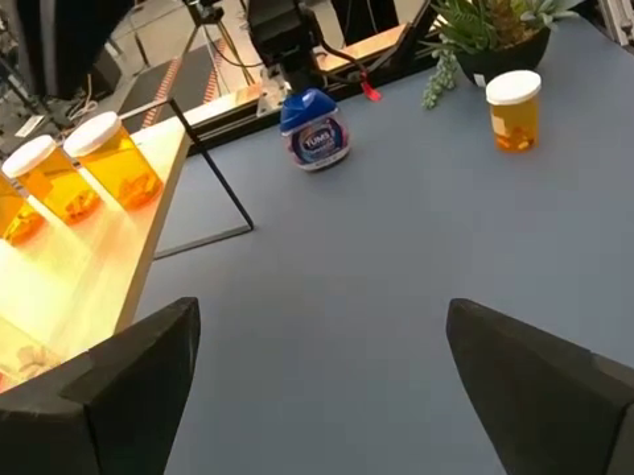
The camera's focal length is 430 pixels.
Input: Does the white cap at [513, 87] show up to the left of the hand in the frame? Return a boolean.
Output: false
Input: How should the blue bottle at [313, 129] be displaced, using the camera's left/right, up/down and forward/back directions, so that it sits where the white cap at [513, 87] is?
Output: right by 177 millimeters, up by 13 millimeters, back by 103 millimeters
